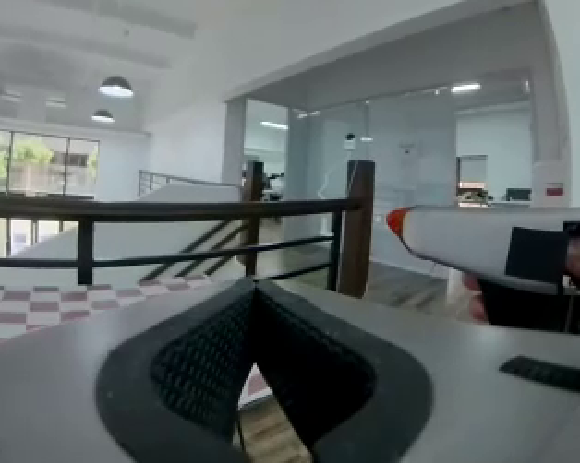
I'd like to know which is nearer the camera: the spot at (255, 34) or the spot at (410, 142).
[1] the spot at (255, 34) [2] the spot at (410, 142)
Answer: [1]
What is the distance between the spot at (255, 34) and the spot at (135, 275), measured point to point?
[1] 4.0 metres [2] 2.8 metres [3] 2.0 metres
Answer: [2]
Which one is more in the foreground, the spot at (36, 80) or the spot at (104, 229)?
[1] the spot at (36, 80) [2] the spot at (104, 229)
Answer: [2]
